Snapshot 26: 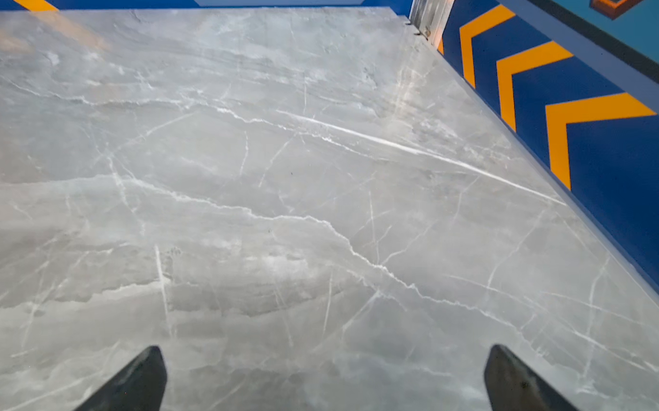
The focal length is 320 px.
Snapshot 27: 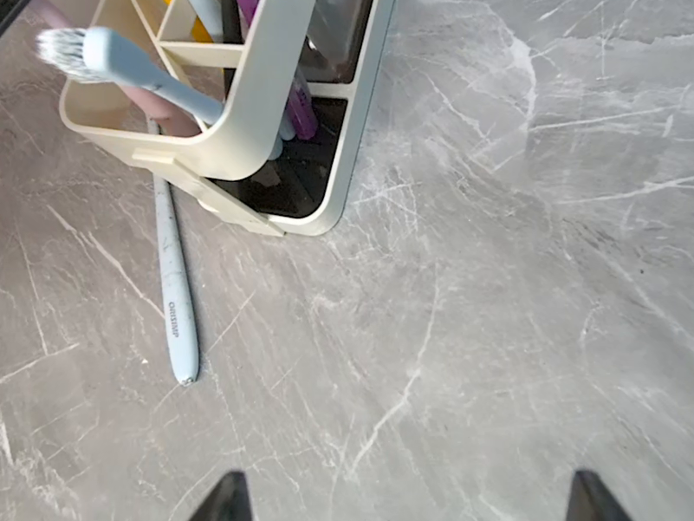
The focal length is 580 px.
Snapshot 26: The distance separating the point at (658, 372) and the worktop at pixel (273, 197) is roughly 23 cm.
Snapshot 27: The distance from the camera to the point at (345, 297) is 30 cm.
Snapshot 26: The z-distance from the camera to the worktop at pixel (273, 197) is 22 cm.
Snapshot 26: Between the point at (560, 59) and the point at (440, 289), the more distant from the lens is the point at (560, 59).
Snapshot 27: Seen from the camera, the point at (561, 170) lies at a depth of 28 cm.
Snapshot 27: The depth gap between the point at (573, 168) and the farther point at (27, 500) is 7 cm.
